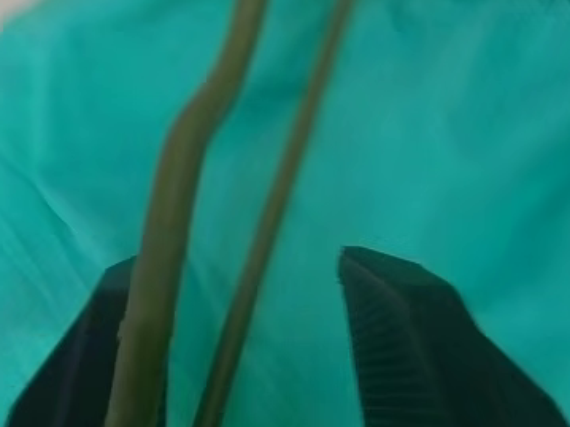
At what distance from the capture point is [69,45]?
22.2 cm

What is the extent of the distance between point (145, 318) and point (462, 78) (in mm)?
141

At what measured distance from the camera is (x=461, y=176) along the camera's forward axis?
6.68 inches

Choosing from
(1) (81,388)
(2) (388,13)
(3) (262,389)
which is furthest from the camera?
(2) (388,13)

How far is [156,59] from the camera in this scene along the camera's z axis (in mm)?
223

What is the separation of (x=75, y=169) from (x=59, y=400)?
0.508 feet

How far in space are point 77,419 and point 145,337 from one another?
0.47 inches

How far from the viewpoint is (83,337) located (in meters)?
0.07

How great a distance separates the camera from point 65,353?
0.07 metres

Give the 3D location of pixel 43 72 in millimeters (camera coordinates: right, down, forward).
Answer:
(-87, -51, 218)

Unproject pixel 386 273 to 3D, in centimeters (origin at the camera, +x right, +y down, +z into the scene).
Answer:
(1.4, 0.8, 9.0)

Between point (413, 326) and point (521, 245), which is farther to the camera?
point (521, 245)

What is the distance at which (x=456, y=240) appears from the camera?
166 millimetres

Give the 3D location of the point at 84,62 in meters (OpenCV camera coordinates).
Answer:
(-0.073, -0.055, 0.221)

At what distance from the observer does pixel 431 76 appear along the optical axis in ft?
0.61

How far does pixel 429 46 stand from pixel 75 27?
125 millimetres

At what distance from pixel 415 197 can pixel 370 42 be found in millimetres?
60

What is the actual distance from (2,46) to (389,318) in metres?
0.21

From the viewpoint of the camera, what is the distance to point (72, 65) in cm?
22.0

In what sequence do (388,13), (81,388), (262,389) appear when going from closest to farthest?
1. (81,388)
2. (262,389)
3. (388,13)

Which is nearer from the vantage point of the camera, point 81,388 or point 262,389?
point 81,388

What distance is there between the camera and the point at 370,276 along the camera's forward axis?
9.2 cm
